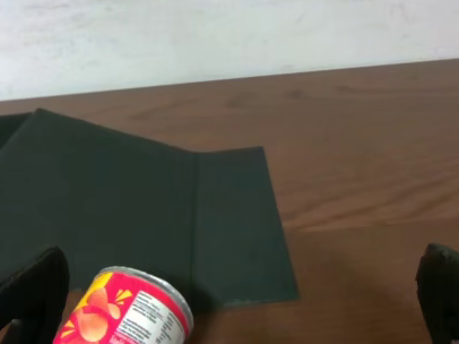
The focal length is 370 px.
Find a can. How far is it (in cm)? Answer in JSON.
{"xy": [131, 310], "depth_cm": 19.2}
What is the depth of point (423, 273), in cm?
9.3
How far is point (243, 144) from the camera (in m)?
0.441
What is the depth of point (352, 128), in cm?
45.1
